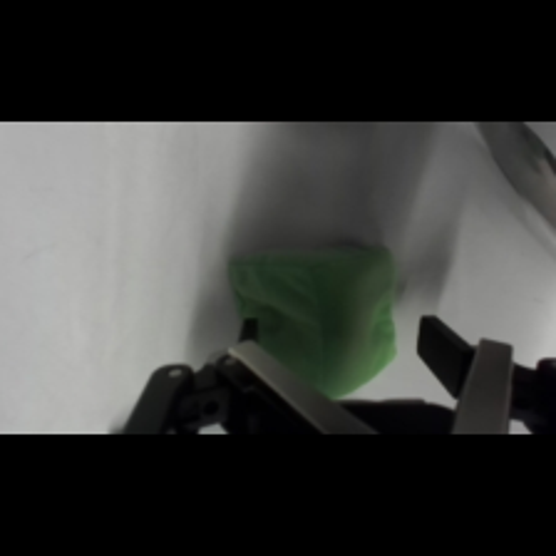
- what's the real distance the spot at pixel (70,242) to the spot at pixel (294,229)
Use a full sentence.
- The actual distance between the spot at pixel (70,242) and the spot at pixel (294,229) is close to 133 mm.
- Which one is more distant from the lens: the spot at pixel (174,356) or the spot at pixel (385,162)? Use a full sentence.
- Looking at the spot at pixel (174,356) and the spot at pixel (385,162), the one further back is the spot at pixel (174,356).
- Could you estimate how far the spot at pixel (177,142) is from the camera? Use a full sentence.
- The z-distance from the camera to the spot at pixel (177,142) is 167 mm.
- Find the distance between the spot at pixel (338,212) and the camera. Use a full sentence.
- Relative to the camera, the spot at pixel (338,212) sits at a depth of 179 mm.
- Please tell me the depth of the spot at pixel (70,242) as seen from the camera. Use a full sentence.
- From the viewpoint of this photo, the spot at pixel (70,242) is 179 mm away.
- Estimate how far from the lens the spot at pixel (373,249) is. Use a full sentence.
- The distance between the lens and the spot at pixel (373,249) is 182 mm.
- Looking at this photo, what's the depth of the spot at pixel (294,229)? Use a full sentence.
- The spot at pixel (294,229) lies at roughly 181 mm from the camera.
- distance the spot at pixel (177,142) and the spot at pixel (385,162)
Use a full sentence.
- Taking depth into account, the spot at pixel (177,142) and the spot at pixel (385,162) are 119 mm apart.
